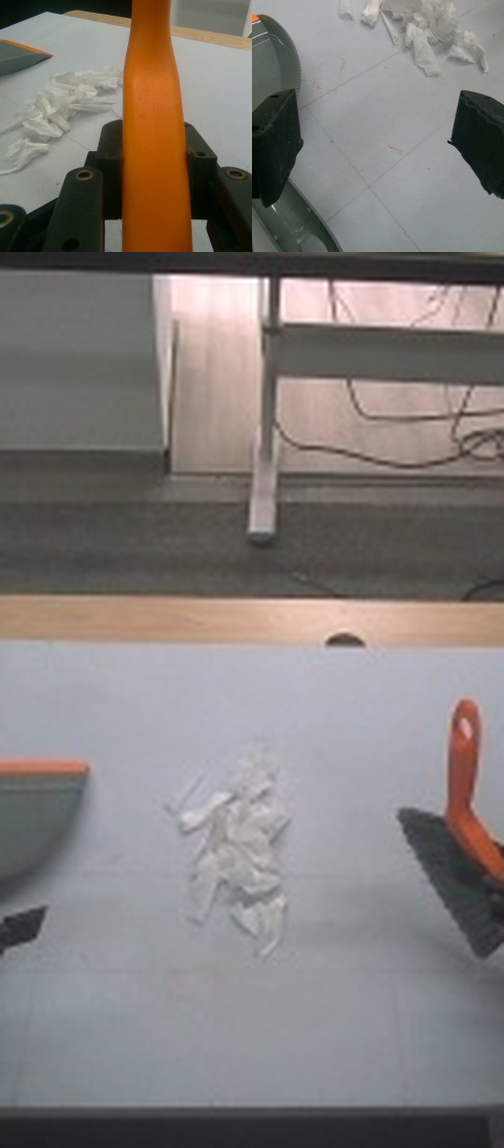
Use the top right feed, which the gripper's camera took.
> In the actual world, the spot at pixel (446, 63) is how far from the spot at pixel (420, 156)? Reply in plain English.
12.1 cm
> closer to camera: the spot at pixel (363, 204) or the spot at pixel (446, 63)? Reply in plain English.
The spot at pixel (363, 204) is closer.
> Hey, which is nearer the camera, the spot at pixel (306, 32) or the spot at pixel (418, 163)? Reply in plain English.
The spot at pixel (418, 163) sits closer.
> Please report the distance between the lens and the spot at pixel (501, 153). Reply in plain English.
It's roughly 8.4 cm from the lens.
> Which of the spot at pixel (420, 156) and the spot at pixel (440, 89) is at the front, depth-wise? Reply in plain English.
The spot at pixel (420, 156).
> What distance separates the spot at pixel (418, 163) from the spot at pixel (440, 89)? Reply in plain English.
That's roughly 8.8 cm.
